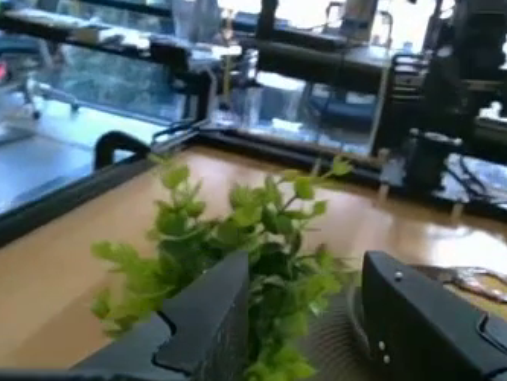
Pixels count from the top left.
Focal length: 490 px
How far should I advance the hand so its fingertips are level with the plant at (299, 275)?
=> Approximately 10.4 cm.
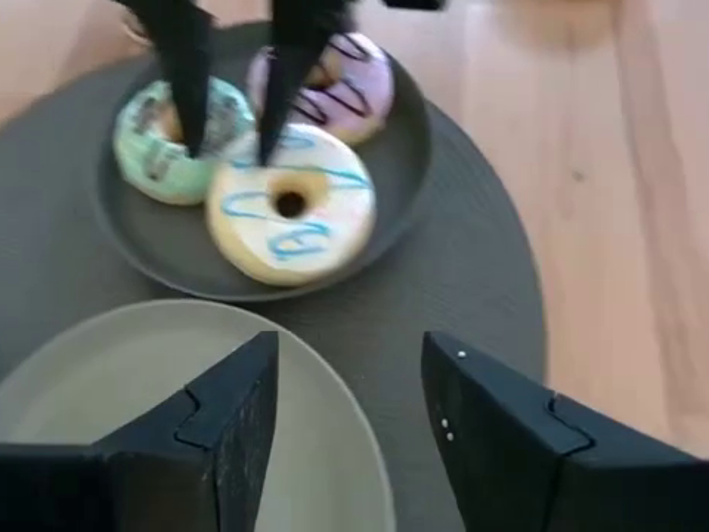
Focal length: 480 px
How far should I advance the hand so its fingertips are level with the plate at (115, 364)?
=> Approximately 11.6 cm.
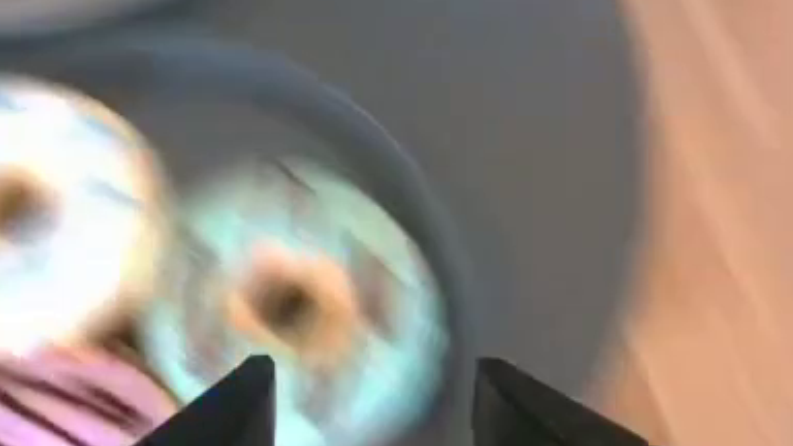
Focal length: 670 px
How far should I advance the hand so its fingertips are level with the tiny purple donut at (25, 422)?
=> Approximately 4.5 cm.
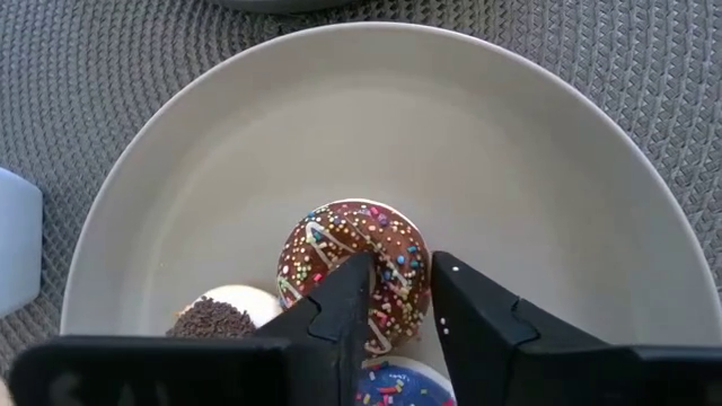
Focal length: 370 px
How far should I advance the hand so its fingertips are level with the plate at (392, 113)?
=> Approximately 3.8 cm.
